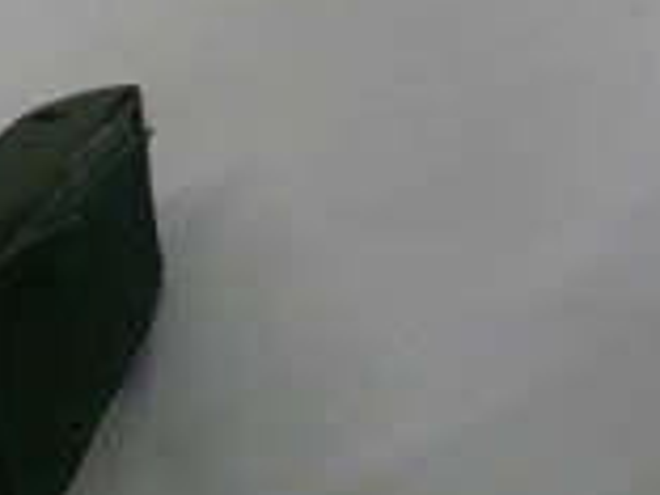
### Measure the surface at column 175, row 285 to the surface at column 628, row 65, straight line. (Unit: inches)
2.4 in

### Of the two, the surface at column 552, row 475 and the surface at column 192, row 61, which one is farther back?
The surface at column 192, row 61

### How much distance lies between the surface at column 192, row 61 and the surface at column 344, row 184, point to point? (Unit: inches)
1.1 in

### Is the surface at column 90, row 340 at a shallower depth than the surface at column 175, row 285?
Yes

